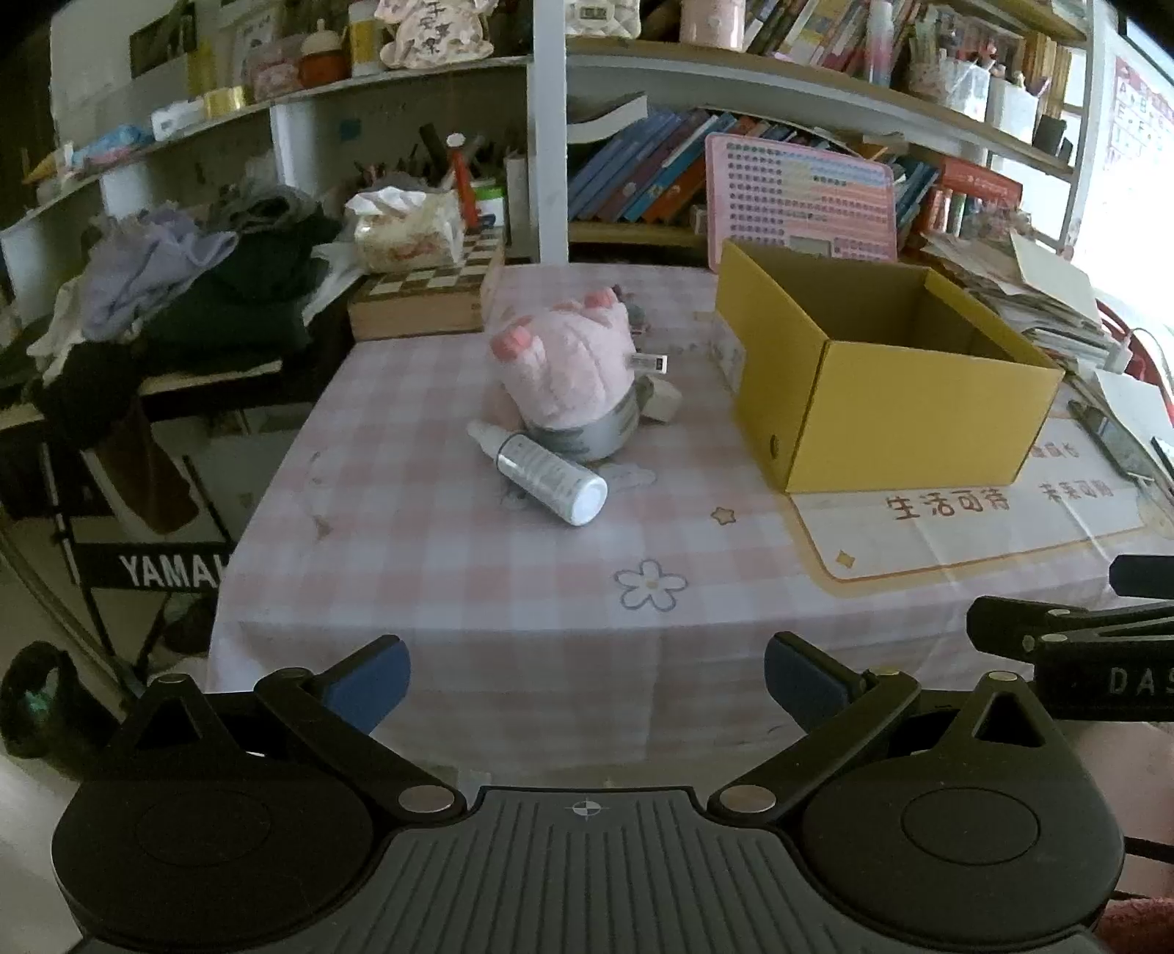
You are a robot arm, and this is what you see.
Is the yellow cardboard box at (878, 379) lost if only the right half of the frame is kept?
Answer: no
Sorting the image centre and the yellow cardboard box at (878, 379) by x descending, which comes first, the object or the centre?
Answer: the object
